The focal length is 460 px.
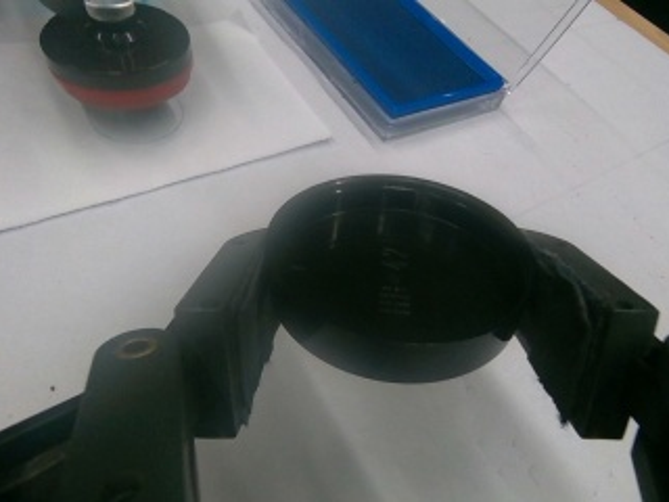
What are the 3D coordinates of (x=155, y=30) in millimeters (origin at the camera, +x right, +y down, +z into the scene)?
(-65, -80, 167)

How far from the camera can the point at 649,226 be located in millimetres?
227

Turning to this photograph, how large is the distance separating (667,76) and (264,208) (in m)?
0.342

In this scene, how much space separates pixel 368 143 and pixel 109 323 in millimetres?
138

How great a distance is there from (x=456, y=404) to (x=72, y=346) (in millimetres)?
125

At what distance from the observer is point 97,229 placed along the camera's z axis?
0.167m

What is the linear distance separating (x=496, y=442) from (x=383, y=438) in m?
0.039

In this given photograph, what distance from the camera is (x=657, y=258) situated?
215 millimetres

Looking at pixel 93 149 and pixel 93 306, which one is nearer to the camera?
pixel 93 306

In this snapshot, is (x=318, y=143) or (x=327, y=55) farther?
(x=327, y=55)

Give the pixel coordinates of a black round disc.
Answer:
[396, 275]

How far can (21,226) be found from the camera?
6.37 inches

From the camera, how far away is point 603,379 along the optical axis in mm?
70

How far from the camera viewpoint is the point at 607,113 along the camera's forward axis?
0.284 metres

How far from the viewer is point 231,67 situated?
233mm

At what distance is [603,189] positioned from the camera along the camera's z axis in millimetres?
238

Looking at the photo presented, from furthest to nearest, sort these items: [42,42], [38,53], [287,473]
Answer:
[38,53] → [42,42] → [287,473]

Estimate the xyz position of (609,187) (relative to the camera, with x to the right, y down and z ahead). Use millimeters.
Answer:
(151, -35, 241)
